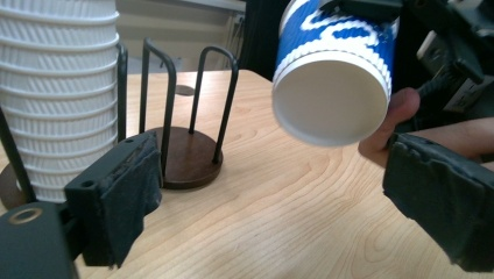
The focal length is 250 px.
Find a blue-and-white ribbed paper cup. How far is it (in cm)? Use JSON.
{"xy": [331, 79], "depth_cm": 11.5}
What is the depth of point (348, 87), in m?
0.116
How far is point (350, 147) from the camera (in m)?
0.442
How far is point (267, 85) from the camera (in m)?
0.614
